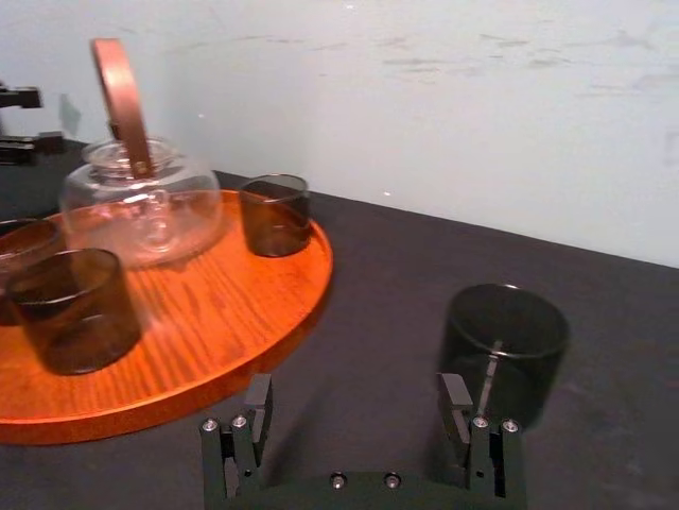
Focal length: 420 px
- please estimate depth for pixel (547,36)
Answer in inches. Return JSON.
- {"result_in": 14.1}
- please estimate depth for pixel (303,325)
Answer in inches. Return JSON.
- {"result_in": 11.7}
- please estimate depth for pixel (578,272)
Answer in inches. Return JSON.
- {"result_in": 14.6}
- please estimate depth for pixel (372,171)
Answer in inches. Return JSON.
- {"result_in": 19.8}
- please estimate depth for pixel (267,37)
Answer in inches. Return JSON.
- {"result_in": 19.4}
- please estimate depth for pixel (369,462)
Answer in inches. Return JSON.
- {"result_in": 8.6}
